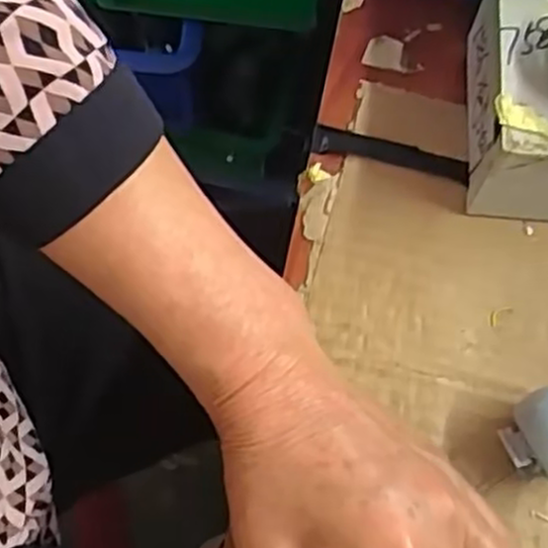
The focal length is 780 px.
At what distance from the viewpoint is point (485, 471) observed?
0.317m

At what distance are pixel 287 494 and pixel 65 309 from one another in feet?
0.659

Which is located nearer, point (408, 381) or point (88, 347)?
point (408, 381)

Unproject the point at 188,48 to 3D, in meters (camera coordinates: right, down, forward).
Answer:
(-0.071, -0.186, 0.651)

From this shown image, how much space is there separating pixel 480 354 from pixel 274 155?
459mm

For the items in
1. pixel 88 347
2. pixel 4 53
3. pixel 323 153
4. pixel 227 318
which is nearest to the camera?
pixel 4 53

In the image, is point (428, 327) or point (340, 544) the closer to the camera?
point (340, 544)

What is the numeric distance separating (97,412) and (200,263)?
8.12 inches

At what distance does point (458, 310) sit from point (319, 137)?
102 millimetres

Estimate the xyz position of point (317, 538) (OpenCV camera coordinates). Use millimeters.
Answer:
(14, 87, 253)

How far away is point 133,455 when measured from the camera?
460mm

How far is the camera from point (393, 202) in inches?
13.84

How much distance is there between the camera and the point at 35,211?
0.858ft

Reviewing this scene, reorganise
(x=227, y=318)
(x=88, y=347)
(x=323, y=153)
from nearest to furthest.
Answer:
(x=227, y=318)
(x=323, y=153)
(x=88, y=347)

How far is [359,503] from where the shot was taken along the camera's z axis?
0.252m

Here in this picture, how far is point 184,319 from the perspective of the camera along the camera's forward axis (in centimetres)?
26.8

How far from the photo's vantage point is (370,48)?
14.88 inches

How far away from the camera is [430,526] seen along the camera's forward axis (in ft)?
0.831

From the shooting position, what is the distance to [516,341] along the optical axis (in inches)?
13.08

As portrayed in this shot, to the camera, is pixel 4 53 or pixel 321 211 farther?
pixel 321 211

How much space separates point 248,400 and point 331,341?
70 millimetres

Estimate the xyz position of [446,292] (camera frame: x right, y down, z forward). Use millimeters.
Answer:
(74, 8, 337)

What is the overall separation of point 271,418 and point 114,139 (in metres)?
0.109
